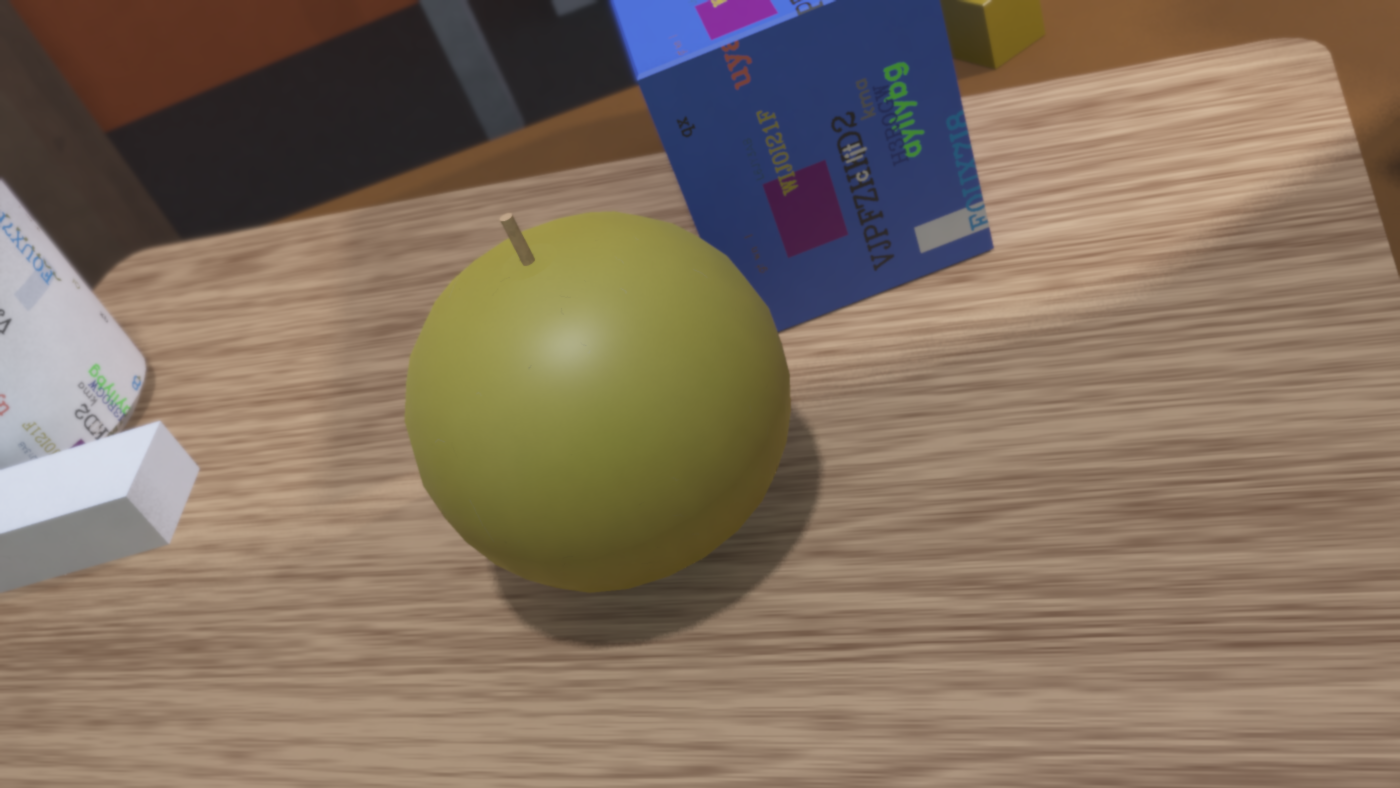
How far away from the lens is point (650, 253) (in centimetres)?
22.6

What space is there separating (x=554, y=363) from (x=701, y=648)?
66 millimetres

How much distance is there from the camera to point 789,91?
10.54 inches

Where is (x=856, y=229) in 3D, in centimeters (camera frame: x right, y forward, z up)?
(3.7, 29.1, 3.9)

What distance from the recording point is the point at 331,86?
2.53m

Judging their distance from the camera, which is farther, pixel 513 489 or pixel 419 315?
pixel 419 315

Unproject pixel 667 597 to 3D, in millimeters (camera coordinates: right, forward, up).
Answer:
(-7, 252, -42)

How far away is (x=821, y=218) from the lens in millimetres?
288

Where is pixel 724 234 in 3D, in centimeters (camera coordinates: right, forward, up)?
(0.6, 28.6, 3.7)

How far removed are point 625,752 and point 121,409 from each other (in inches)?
8.86

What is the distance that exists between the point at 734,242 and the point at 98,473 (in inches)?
7.12

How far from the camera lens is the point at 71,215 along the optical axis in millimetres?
1525

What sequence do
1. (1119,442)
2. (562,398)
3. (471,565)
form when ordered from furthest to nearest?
(471,565) → (1119,442) → (562,398)

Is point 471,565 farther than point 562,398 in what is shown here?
Yes

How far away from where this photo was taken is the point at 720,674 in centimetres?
23.3

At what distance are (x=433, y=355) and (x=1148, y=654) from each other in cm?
13.6

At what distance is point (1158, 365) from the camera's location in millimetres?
255

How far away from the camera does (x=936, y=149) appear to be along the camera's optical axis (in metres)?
0.28

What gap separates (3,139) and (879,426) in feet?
4.92

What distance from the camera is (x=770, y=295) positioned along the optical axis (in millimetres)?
298

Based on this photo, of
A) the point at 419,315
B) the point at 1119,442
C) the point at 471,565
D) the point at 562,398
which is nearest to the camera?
the point at 562,398

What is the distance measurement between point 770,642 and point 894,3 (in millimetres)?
135

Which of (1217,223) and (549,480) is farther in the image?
(1217,223)
